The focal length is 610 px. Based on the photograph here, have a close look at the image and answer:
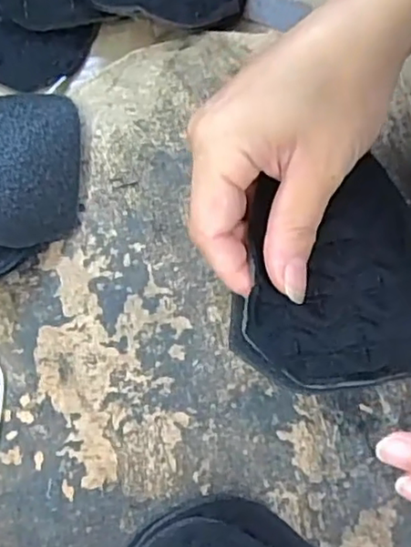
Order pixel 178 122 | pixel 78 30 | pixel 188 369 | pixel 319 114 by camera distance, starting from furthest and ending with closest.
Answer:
1. pixel 78 30
2. pixel 178 122
3. pixel 188 369
4. pixel 319 114

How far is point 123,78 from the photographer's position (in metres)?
0.337

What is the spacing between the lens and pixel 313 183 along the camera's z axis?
24.5 centimetres

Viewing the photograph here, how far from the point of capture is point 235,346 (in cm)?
27.0

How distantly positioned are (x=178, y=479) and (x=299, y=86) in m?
0.160

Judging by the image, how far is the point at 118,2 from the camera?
13.66 inches

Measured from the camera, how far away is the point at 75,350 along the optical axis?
0.882ft

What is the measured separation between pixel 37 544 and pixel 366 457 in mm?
135

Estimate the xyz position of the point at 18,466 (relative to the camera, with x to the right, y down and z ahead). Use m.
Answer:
(-0.077, 0.080, 0.246)

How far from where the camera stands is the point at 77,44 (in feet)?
1.195

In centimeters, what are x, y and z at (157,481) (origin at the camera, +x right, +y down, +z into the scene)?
(-2.0, 8.5, 24.4)

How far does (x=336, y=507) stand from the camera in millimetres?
239

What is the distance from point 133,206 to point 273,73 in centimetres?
9.8

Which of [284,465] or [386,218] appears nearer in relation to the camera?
[284,465]

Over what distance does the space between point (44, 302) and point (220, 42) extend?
0.178 metres

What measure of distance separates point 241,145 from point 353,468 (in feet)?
0.442

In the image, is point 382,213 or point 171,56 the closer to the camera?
point 382,213

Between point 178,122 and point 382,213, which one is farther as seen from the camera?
point 178,122

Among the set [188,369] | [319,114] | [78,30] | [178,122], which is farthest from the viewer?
[78,30]

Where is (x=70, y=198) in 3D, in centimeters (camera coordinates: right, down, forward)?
(-6.6, -3.6, 29.7)

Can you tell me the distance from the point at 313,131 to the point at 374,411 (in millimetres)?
116

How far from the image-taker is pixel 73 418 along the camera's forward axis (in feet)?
0.838

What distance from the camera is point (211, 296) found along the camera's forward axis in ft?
0.921
